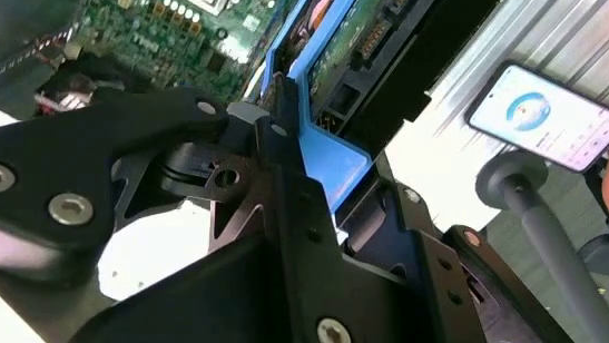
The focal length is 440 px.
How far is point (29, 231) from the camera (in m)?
0.062
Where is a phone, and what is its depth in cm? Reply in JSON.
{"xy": [521, 108], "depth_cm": 45.5}
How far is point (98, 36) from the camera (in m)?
0.426
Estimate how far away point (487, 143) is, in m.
0.490
